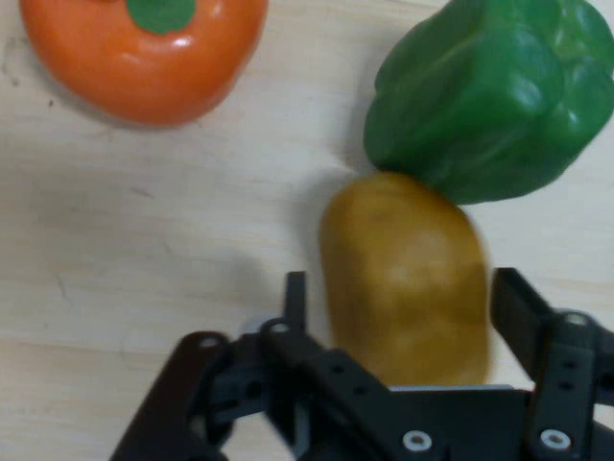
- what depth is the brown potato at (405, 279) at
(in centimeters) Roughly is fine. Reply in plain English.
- Looks like 19 cm.
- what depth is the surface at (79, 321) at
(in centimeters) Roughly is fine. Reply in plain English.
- Looks like 23 cm.
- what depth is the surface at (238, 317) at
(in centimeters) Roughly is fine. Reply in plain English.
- Looks like 24 cm.
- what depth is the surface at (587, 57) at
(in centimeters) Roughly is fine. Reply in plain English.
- Looks like 18 cm.
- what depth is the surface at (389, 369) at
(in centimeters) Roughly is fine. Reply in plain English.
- Looks like 19 cm.
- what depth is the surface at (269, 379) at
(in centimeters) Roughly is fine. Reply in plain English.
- Looks like 14 cm.
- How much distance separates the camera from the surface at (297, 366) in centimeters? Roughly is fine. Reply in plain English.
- I'd say 12 cm.
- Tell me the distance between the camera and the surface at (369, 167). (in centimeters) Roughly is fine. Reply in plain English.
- About 25 cm from the camera.
